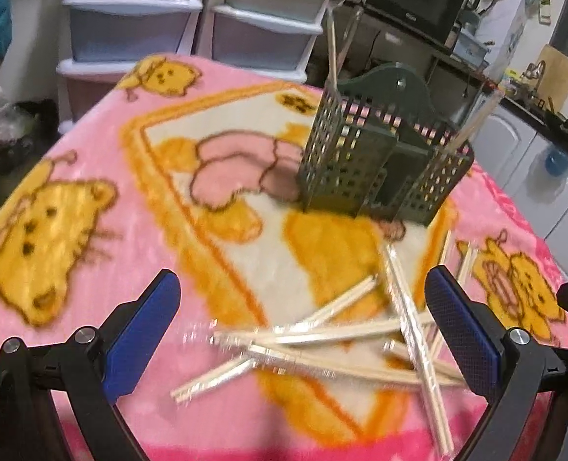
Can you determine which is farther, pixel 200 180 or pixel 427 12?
pixel 427 12

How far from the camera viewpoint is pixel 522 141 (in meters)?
1.236

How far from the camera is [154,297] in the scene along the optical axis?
0.314 ft

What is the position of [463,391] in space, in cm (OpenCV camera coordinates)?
(14.7, 14.3, 19.6)

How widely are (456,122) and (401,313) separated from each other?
1.776 meters

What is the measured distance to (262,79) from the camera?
1.921ft

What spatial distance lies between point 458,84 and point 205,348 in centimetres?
192.3

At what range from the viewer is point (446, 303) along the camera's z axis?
9.3 cm

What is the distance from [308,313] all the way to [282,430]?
0.310 ft

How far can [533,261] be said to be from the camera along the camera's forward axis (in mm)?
373

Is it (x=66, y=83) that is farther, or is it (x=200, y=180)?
(x=66, y=83)

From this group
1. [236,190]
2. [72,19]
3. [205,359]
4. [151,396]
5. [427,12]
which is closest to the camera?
[151,396]

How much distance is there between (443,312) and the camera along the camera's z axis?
0.095 metres

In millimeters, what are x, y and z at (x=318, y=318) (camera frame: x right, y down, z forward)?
(26, 67, 222)

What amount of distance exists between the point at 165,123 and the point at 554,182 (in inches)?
70.49

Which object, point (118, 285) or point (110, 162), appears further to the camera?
point (110, 162)

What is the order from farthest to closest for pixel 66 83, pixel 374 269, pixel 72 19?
pixel 66 83
pixel 72 19
pixel 374 269

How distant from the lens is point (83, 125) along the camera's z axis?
305 millimetres

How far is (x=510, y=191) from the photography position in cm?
138.3

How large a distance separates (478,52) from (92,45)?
5.658 ft

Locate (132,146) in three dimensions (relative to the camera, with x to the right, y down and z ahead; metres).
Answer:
(-0.175, -0.090, 0.305)

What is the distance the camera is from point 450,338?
3.46 inches

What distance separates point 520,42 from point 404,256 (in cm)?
231.8
